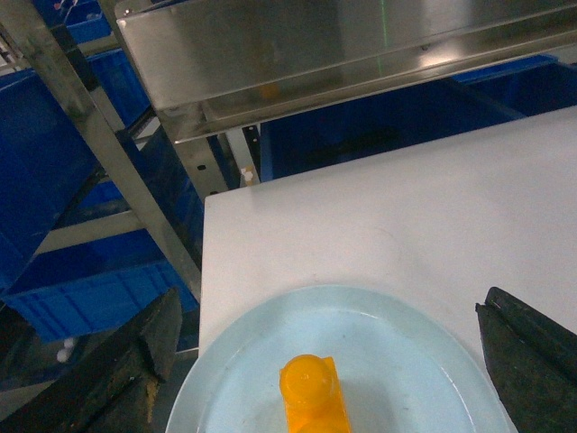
how far the yellow block at [315, 397] from the point at [114, 388]
In m, please.

0.116 meters

The point at [196, 402] is how far from the point at [314, 226]? In m, please.

0.170 meters

Looking at this photo, would you say the point at [302, 207] is nearer to the camera than the yellow block at [315, 397]? Write 1 for yes and 0 for no.

0

What's the z-distance of the point at [314, 226] from the camera? In m, please.

0.329 meters

whats closer to the camera the point at [415, 41] or the point at [196, 402]

The point at [196, 402]

I'd like the distance from the camera to the point at [232, 363]. In m, please.

0.243 meters

